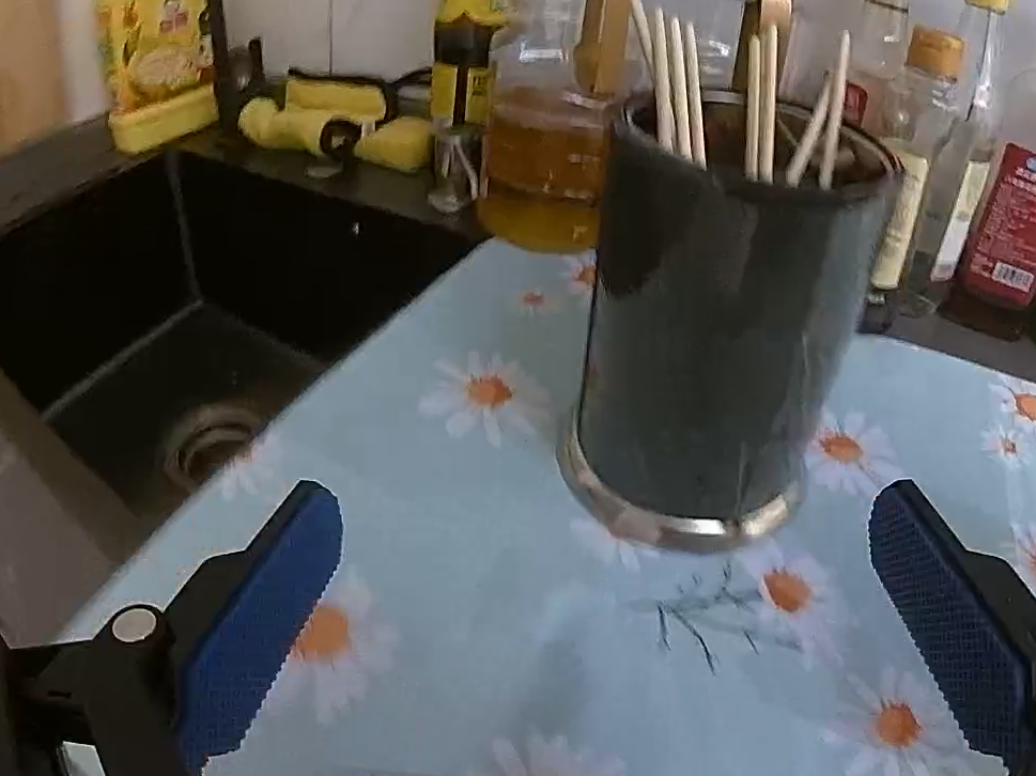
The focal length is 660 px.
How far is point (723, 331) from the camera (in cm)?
21.2
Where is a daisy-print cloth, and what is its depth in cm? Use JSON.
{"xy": [496, 676], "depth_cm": 20.7}
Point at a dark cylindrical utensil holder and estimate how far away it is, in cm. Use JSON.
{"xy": [711, 335], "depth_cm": 21.4}
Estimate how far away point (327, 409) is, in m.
0.307
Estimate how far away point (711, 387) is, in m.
0.225
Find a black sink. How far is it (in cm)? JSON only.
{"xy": [175, 311], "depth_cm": 62.9}
